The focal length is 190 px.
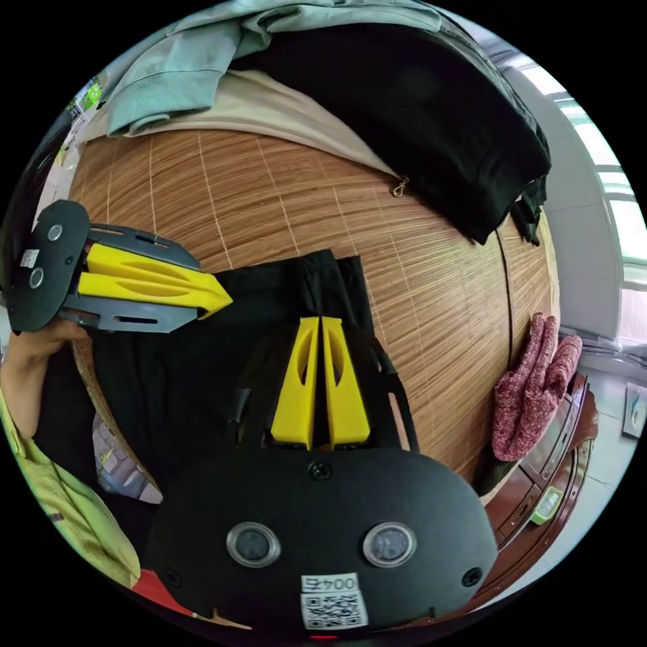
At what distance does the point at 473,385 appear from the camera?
30.5cm

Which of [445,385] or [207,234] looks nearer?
[207,234]

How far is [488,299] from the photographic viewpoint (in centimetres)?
29.1

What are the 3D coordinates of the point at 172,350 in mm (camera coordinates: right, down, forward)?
(-167, 25, 165)

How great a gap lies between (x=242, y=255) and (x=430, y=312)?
25.4cm

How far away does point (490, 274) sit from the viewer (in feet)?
0.94

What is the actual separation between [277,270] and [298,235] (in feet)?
0.15

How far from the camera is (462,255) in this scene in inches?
10.09

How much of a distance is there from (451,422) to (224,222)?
48.8 centimetres

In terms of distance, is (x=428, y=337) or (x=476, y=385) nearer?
(x=428, y=337)

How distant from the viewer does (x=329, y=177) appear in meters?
0.19

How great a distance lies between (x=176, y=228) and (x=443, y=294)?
36.0cm

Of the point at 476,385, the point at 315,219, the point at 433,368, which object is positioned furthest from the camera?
the point at 476,385

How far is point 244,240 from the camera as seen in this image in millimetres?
172

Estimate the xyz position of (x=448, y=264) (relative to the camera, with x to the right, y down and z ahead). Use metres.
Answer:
(0.194, -0.100, 0.248)

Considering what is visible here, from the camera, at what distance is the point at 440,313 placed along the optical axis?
0.828ft

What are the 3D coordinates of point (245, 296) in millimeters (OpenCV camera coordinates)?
(-80, -31, 176)

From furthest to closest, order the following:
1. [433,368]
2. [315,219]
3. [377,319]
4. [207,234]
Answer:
[433,368]
[377,319]
[315,219]
[207,234]

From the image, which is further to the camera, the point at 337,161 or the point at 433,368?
the point at 433,368

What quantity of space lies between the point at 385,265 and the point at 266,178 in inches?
6.94

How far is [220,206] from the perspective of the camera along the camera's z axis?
0.16 meters

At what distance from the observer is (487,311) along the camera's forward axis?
0.963 feet

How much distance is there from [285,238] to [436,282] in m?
0.22
